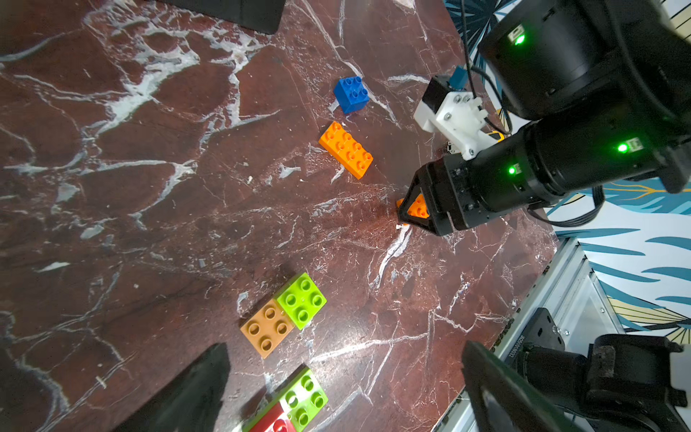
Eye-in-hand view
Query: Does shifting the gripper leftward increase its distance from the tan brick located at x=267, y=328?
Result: No.
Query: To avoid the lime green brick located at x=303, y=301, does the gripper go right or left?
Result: Right.
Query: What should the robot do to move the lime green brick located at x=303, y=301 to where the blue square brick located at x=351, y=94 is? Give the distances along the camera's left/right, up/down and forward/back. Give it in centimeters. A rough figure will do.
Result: Right 4 cm, up 20 cm, forward 8 cm.
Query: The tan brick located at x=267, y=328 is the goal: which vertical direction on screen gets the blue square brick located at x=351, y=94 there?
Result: Down.
